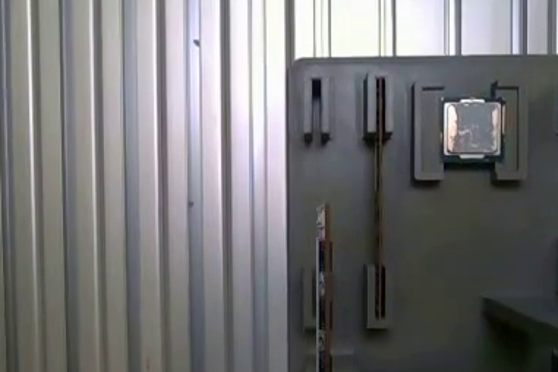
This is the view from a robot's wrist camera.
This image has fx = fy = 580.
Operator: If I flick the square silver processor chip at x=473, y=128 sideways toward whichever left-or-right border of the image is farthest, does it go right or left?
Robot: left
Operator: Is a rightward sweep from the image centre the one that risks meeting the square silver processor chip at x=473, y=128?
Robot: yes
